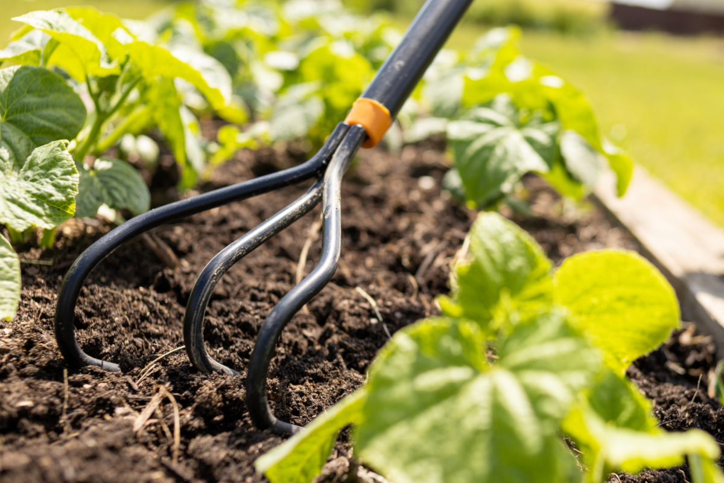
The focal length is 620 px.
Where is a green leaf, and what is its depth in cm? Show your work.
Position in the image: (618, 303)
Edges: (567, 260), (662, 341)
Span in the image = sqrt((662 - 567)**2 + (341 - 260)**2) = 125 px
Real span ~ 6.3 cm
Depth = focal length * real span / span in the image = 620 * 6.3 / 125 = 31.2 cm
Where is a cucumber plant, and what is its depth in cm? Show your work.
Position in the image: (509, 123)
Edges: (424, 84), (628, 177)
Span in the image = sqrt((628 - 424)**2 + (177 - 84)**2) = 224 px
Real span ~ 20.5 cm
Depth = focal length * real span / span in the image = 620 * 20.5 / 224 = 56.7 cm
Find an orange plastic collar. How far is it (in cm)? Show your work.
Position in the image: (370, 119)
Edges: (358, 99), (381, 138)
Span in the image = sqrt((381 - 358)**2 + (138 - 99)**2) = 45 px
Real span ~ 3.2 cm
Depth = focal length * real span / span in the image = 620 * 3.2 / 45 = 44.1 cm
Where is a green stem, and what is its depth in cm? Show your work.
Position in the image: (95, 126)
Edges: (82, 162), (90, 76)
Span in the image = sqrt((90 - 82)**2 + (162 - 76)**2) = 86 px
Real span ~ 6.3 cm
Depth = focal length * real span / span in the image = 620 * 6.3 / 86 = 45.4 cm
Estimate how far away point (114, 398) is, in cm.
32.6
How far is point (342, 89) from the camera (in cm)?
67.1
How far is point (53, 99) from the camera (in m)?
0.393
